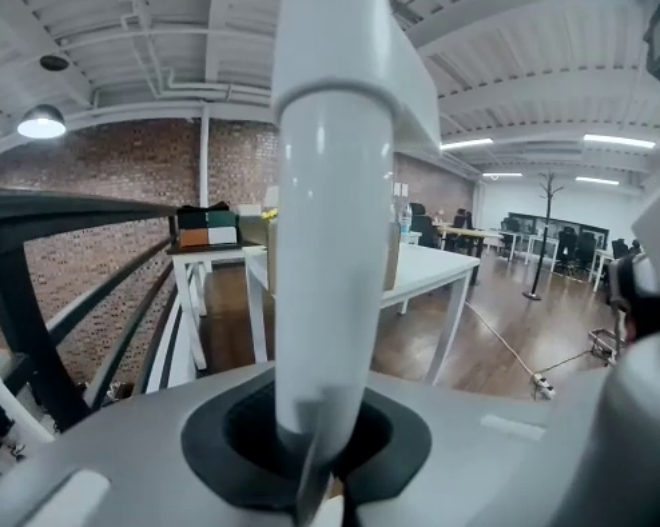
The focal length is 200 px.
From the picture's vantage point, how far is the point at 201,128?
2221 mm

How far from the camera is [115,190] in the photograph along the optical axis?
1.747 metres

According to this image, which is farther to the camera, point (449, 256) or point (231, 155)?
point (231, 155)

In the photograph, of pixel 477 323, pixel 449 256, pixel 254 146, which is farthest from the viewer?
pixel 254 146

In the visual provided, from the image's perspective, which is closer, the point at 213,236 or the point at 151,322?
the point at 213,236

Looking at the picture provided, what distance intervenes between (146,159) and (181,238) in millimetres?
2531

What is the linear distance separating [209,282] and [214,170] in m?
1.677

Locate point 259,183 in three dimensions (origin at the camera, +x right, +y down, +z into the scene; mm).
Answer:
(-1087, -1294, 2955)

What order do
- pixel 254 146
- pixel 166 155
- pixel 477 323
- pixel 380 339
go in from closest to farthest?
pixel 380 339 < pixel 477 323 < pixel 166 155 < pixel 254 146

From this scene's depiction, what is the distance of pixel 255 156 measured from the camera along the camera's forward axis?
111.95 inches

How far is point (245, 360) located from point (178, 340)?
17.31 inches

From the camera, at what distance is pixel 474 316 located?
1867 millimetres

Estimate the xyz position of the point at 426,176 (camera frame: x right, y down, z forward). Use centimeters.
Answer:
(250.1, -218.1, 479.8)

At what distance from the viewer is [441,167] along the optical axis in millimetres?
5036

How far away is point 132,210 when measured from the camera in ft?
1.553

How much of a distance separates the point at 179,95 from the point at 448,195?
639.2cm

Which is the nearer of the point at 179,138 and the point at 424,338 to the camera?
the point at 424,338

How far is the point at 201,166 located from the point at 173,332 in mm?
2450

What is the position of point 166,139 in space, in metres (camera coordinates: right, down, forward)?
(-2.265, -1.833, 2.040)

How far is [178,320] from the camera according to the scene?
3.563 feet

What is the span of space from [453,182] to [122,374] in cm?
839.6

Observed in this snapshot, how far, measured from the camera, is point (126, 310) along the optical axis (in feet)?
6.785

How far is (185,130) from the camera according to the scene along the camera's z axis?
216.5 centimetres
